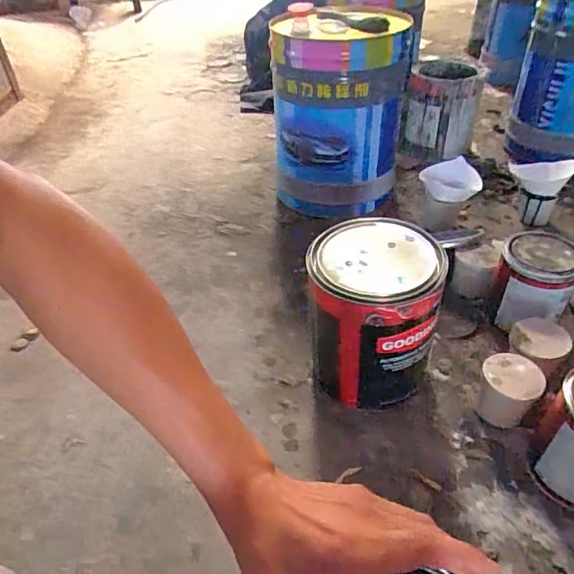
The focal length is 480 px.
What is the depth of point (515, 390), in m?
0.585
